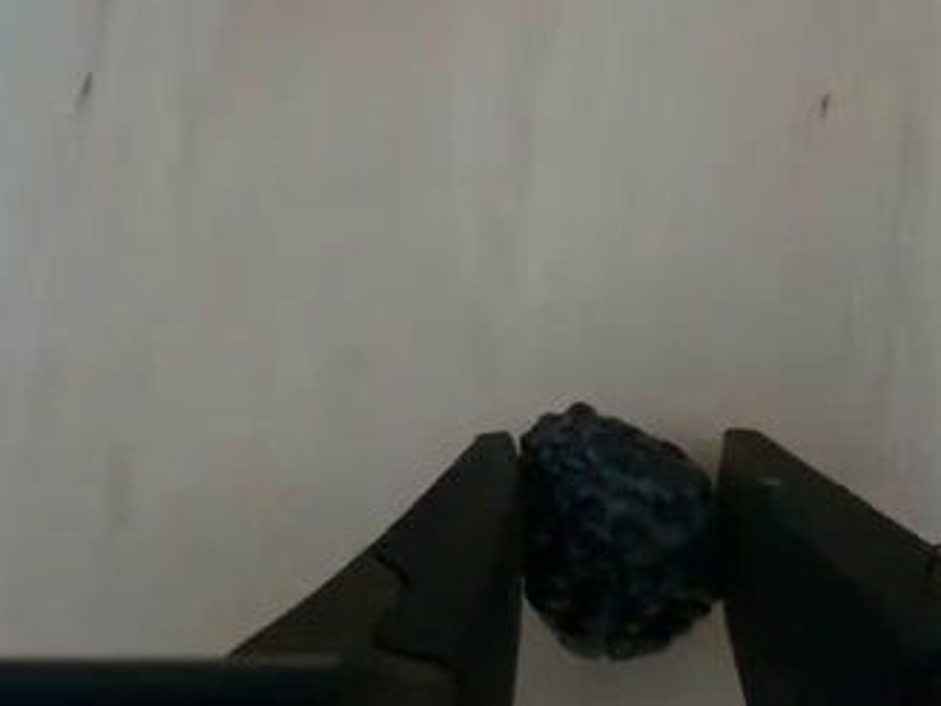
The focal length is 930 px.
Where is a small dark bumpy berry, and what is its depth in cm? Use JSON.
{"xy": [612, 532], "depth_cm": 9.3}
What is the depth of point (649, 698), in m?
0.110
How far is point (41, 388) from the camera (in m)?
0.128
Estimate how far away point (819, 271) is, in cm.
11.8
